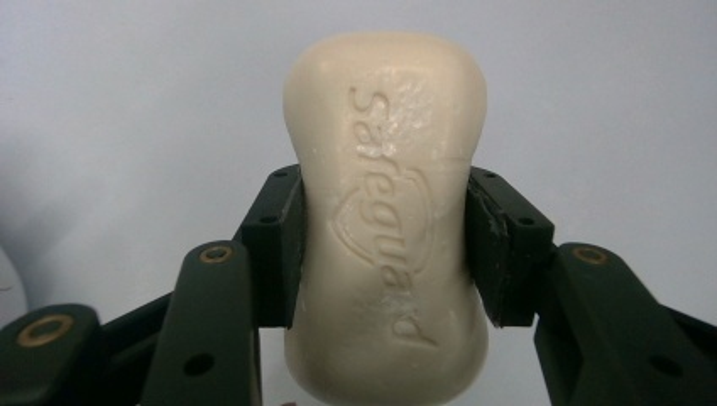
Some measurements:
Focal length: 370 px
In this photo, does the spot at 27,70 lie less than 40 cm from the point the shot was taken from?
yes

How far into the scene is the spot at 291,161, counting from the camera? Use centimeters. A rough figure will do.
19 cm

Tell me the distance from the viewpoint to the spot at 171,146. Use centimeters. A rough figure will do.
19 cm

